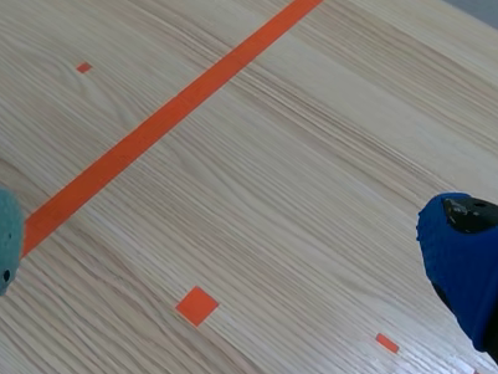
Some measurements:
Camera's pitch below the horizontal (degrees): 59 deg
